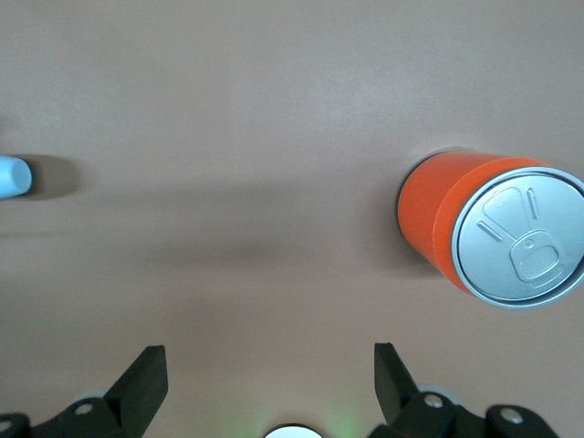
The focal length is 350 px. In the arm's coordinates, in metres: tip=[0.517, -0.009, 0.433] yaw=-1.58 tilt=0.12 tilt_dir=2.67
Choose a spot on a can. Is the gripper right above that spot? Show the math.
Can: at (495, 221)
Where the gripper would land: (298, 198)
Offset right in the picture ≈ 0.223 m
Offset up in the picture ≈ 0.005 m (measured in the arm's xy plane; from this camera angle, the point appears below the landing spot)
Picture right, in the arm's axes = (cos(yaw), sin(yaw)) = (cos(-1.58), sin(-1.58)) = (-0.009, -1.000)
Picture up, in the arm's axes = (-sin(yaw), cos(yaw)) = (1.000, -0.009)
Move = offset right × picture right + offset up × picture up = 0.223 × (-0.009, -1.000) + 0.005 × (1.000, -0.009) = (0.003, -0.223) m
Target = tip + move = (0.517, -0.009) + (0.003, -0.223) = (0.520, -0.232) m
Distance to move = √(0.003² + (-0.223)²) = 0.223 m
Lined up (within 0.02 m)? 0.223 ≥ 0.02, so no
